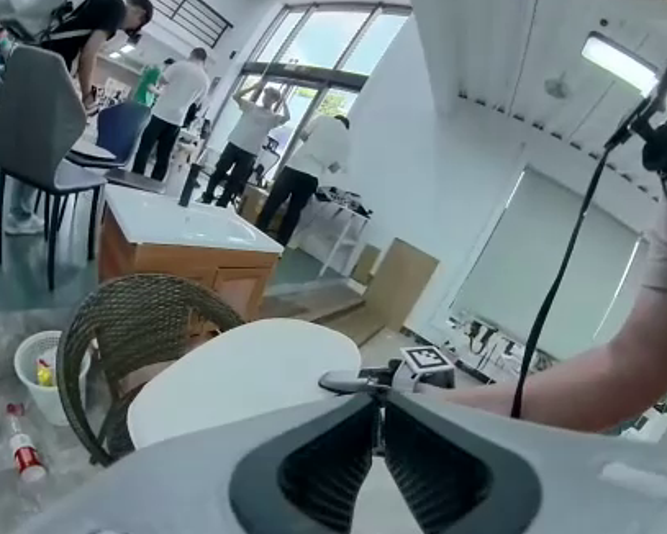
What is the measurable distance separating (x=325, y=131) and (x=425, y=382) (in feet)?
8.100

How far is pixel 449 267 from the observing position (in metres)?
2.682

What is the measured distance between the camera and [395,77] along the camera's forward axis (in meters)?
2.923

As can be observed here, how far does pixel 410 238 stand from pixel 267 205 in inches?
65.10

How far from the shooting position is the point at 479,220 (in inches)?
99.28

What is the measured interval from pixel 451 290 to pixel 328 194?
70.52 inches

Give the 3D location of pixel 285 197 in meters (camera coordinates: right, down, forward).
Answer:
(-0.479, -0.686, 2.446)

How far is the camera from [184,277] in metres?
0.753

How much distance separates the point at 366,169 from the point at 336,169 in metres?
0.779

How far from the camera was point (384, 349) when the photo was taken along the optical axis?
2350 millimetres

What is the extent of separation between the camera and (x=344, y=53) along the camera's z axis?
12.198 feet

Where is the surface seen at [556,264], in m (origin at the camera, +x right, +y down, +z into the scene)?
(2.587, -0.050, 2.180)

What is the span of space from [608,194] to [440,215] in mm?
2133

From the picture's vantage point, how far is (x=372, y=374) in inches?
12.79

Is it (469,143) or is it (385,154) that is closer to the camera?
(469,143)

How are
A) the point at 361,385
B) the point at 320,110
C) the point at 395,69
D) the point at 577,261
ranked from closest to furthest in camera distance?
the point at 361,385 < the point at 577,261 < the point at 395,69 < the point at 320,110

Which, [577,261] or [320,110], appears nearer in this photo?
[577,261]

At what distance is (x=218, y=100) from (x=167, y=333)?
6.323 metres

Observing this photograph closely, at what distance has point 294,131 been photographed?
13.864 ft

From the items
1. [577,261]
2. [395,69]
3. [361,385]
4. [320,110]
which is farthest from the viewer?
[320,110]

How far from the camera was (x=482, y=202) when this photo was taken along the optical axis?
2497 millimetres

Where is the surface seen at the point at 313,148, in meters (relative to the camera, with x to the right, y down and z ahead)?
(-0.214, -1.140, 2.293)
